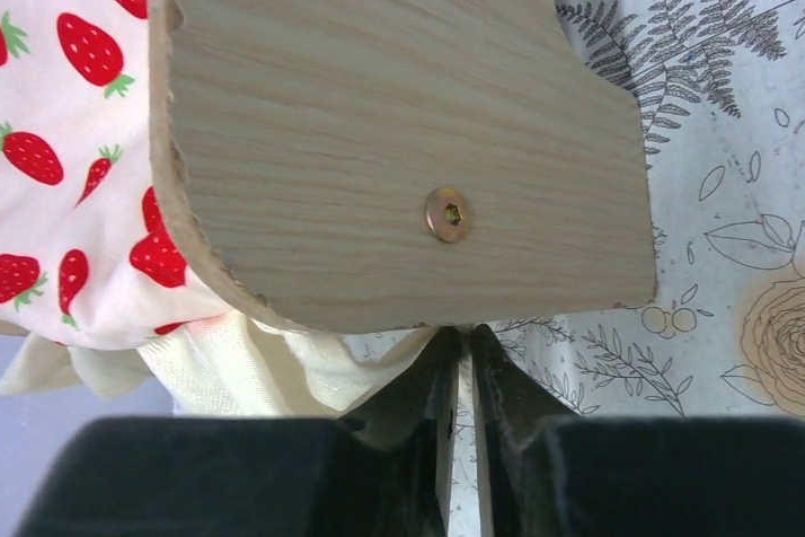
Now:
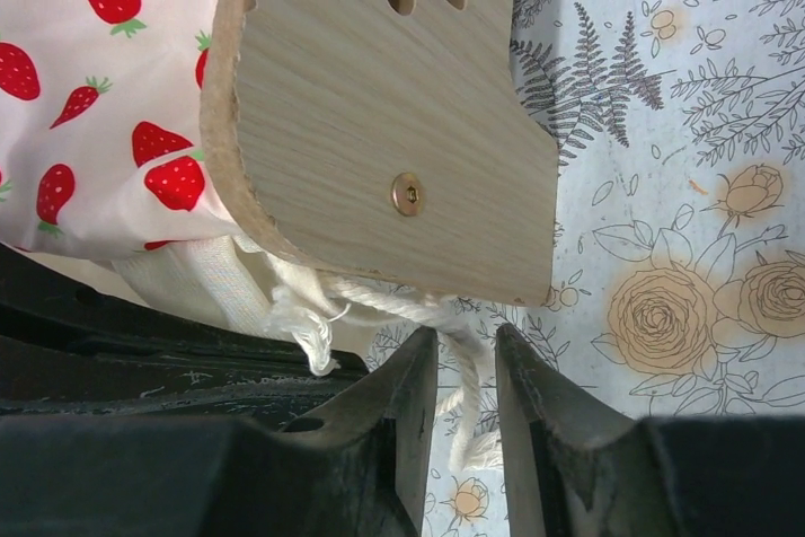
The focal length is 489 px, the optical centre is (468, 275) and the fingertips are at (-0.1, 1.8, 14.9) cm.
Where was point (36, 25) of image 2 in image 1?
[38, 107]
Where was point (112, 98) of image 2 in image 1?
[122, 166]
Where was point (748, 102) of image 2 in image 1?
out of view
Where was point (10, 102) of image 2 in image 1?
[42, 189]
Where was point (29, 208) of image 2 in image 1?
[58, 301]
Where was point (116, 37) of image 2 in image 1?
[111, 99]
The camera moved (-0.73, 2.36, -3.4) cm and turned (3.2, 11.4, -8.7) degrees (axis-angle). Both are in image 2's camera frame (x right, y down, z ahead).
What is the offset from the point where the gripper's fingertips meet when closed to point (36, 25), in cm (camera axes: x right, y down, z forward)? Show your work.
Match in image 1: (38, 107)
Lens distortion: small
Corrected for the turn = (38, 107) rotated by (-3.2, -11.4, 8.7) degrees = (-121, 19)
Parallax in x = -121 - 36 = -157 px
Pixels from centre = -121 - 468 = -589 px
Depth = (focal length * move right - pixels from centre * move ahead) / parallax = (489 * (-0.73) - (-589) * (-3.4)) / (-157) = (-356.97 - 2002.6) / (-157) = -2359.57 / (-157) = 15.0 cm
Right of the camera: about -13.4 cm
Down from the camera: about -7.7 cm
Offset = (right, down, depth) - fingertips = (-13.4, -7.7, 15.0) - (-0.1, 1.8, 14.9) = (-13.3, -9.5, 0.1) cm
Would closing now pinch that exact spot? no
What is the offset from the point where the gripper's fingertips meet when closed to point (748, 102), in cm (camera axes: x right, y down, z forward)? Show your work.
Match in image 1: out of view, so can't triangulate
Estimated depth: about 17.9 cm
Right of the camera: about 10.4 cm
Down from the camera: about -6.4 cm
Offset = (right, down, depth) - fingertips = (10.4, -6.4, 17.9) - (-0.1, 1.8, 14.9) = (10.5, -8.2, 3.0) cm
Would closing now pinch that exact spot? no
